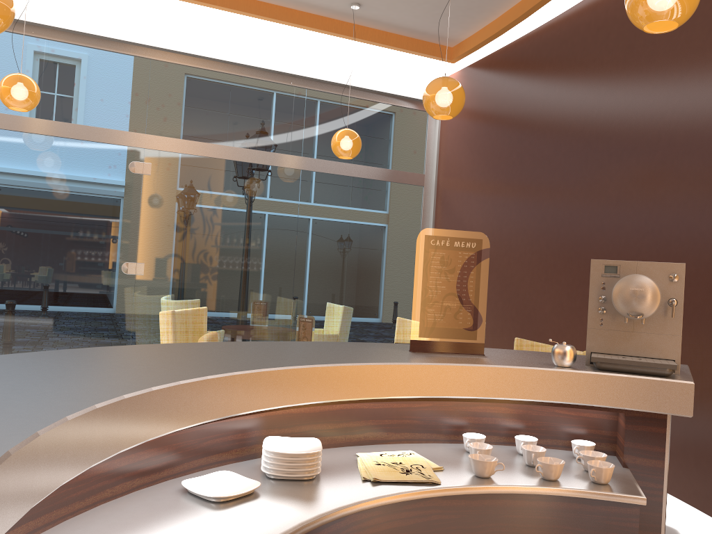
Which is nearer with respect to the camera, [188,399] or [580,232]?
[188,399]

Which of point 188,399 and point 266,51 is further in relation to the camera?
point 266,51

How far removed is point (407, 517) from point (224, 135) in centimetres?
553

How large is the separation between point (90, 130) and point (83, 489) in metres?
5.39

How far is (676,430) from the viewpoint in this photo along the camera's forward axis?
388cm

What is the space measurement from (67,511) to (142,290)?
5174mm

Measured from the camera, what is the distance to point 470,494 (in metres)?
1.57

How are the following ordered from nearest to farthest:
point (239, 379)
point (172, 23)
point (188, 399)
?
point (188, 399)
point (239, 379)
point (172, 23)

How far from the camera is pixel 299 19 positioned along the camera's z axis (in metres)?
6.21

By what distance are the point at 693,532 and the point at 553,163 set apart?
310cm

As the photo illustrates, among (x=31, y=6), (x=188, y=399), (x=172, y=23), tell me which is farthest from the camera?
(x=172, y=23)

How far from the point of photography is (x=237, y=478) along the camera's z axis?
1472mm

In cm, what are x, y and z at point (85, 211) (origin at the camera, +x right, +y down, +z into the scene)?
(-260, -54, 593)

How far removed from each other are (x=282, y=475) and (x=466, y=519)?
1.60 ft

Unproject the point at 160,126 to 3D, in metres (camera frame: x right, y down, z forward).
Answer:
(-1.96, -1.41, 6.19)

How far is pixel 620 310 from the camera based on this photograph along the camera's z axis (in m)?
1.88

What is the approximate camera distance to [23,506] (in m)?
0.77

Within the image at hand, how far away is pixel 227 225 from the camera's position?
6.46 meters

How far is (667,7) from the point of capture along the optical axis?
2559mm

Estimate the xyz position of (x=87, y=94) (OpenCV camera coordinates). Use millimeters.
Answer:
(-2584, -1655, 5929)

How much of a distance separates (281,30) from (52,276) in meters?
3.36

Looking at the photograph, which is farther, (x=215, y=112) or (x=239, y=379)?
(x=215, y=112)

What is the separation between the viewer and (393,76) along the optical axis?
23.4 ft
